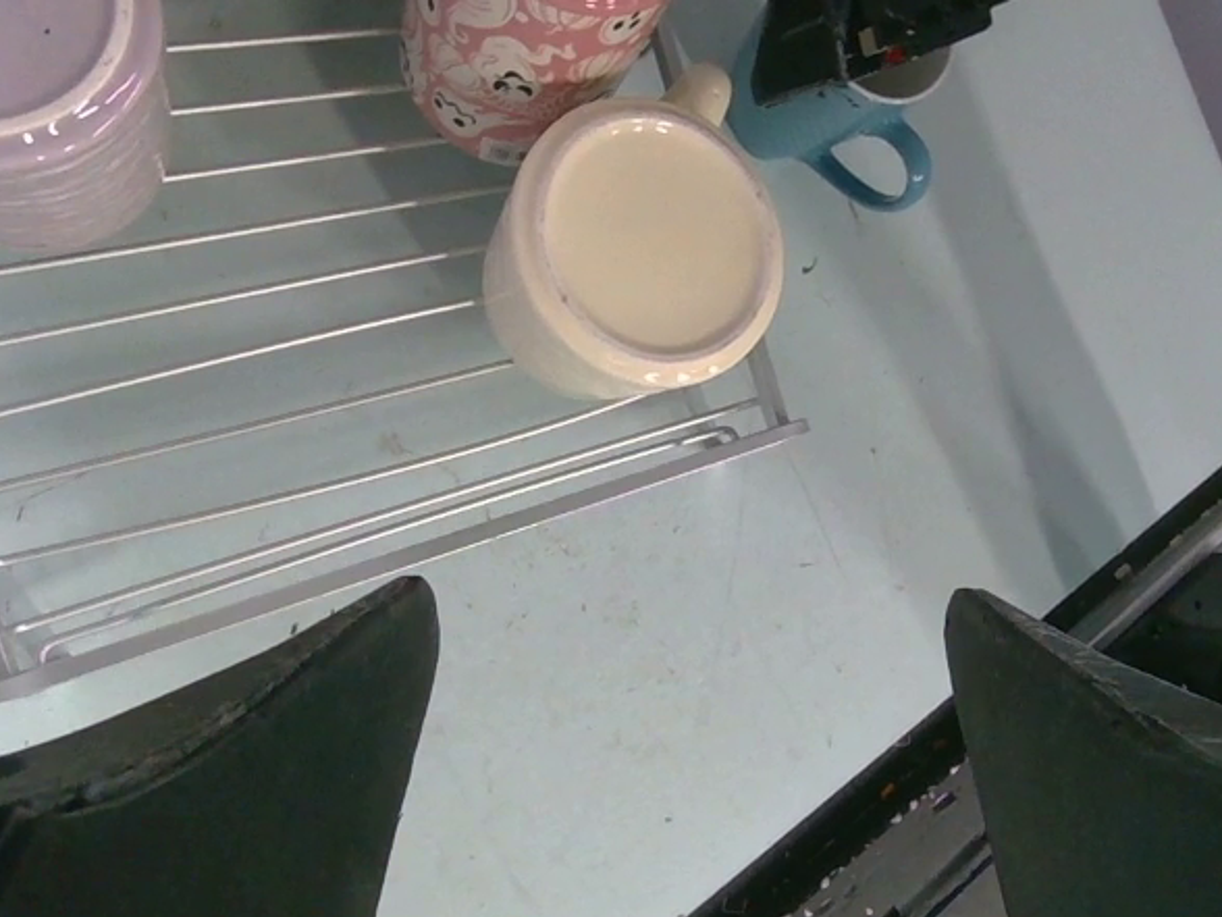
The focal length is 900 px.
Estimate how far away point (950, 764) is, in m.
0.51
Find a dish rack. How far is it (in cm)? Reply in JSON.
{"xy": [227, 421], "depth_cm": 36.6}
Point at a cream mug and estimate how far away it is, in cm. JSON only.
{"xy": [632, 269], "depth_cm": 30.7}
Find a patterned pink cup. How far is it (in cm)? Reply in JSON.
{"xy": [510, 61], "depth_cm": 30.3}
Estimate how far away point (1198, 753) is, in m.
0.08
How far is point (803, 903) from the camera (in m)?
0.47
